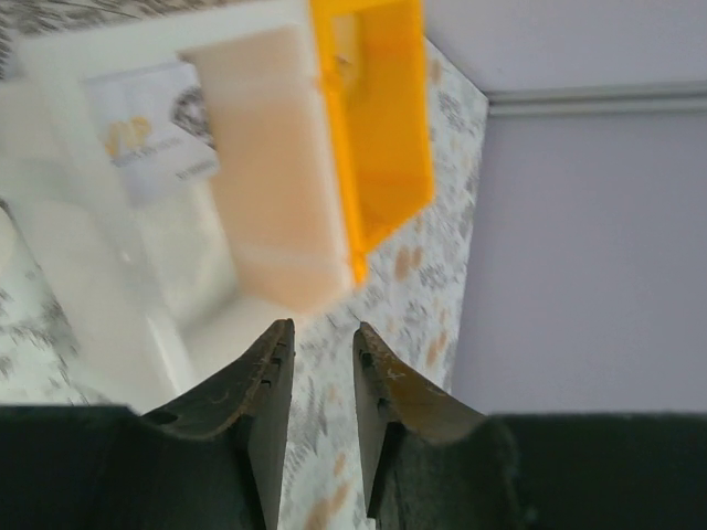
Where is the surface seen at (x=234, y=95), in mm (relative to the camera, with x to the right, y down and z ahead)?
(-56, -79, 219)

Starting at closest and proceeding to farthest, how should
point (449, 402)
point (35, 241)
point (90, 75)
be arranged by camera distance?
point (449, 402) → point (90, 75) → point (35, 241)

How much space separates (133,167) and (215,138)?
0.047 m

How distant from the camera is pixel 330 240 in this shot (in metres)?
0.239

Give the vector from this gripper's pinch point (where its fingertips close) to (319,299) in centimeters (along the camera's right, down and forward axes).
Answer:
(-0.9, -0.1, 11.1)

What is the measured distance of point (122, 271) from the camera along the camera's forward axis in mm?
136

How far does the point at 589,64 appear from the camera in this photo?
0.552 meters

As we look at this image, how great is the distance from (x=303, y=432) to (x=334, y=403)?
4.7 cm

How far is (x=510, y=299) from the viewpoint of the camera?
2.368ft

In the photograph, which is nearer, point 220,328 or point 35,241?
point 35,241

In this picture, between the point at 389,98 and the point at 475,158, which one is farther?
the point at 475,158

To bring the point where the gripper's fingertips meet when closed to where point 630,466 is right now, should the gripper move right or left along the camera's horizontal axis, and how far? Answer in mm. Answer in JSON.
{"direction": "right", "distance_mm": 29}

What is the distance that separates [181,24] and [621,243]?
0.654 metres

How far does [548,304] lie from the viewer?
697 mm

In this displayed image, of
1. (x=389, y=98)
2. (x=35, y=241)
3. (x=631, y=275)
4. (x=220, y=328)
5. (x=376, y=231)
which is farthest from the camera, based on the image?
(x=631, y=275)

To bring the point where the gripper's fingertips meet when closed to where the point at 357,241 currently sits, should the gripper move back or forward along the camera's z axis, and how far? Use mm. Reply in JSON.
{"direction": "forward", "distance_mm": 101}

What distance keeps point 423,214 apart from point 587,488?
52.1 centimetres

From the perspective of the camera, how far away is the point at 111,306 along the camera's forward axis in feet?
0.525

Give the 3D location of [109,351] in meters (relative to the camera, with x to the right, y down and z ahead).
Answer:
(-0.095, 0.034, 0.179)

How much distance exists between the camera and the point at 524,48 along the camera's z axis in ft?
1.692

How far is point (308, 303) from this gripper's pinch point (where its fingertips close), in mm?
118

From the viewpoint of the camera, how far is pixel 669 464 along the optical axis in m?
0.033

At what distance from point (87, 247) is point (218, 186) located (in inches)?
4.39

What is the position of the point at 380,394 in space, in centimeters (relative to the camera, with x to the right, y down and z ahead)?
(0.5, 2.4, 8.6)

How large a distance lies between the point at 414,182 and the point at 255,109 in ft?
0.484

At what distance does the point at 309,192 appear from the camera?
229 millimetres
